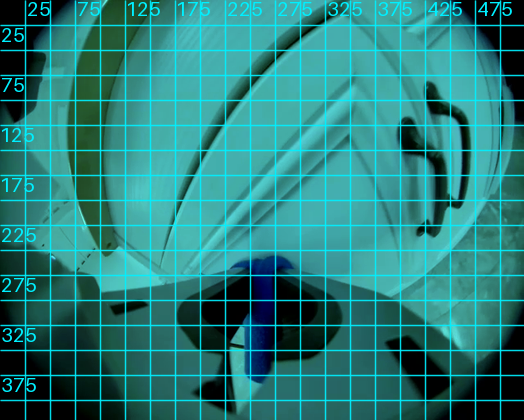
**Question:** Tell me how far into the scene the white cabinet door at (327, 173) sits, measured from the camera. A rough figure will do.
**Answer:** Approximately 6 centimeters.

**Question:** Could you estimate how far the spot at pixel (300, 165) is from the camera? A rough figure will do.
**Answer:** Approximately 6 centimeters.

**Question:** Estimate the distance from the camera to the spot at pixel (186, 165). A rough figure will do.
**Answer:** Approximately 6 centimeters.

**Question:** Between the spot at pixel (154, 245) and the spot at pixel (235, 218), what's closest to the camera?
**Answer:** The spot at pixel (235, 218).

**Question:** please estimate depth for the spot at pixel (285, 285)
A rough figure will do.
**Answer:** Approximately 8 centimeters.

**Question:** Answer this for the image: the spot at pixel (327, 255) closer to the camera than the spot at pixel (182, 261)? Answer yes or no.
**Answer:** Yes.

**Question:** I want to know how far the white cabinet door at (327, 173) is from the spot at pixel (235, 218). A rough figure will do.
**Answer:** Approximately 6 centimeters.

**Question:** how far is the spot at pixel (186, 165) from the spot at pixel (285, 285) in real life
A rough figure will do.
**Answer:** Approximately 10 centimeters.

